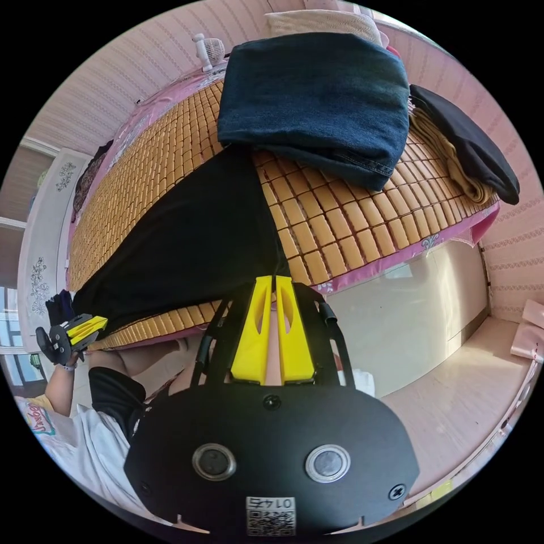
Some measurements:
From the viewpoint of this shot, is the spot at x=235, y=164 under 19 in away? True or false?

True.

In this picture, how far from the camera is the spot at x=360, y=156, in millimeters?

147 mm.

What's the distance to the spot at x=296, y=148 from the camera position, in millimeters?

176 mm.

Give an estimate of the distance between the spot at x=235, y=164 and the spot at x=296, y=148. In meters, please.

0.106 m.

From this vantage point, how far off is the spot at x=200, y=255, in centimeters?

22.3 cm.

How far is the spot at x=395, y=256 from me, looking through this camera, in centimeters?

17.8 cm.

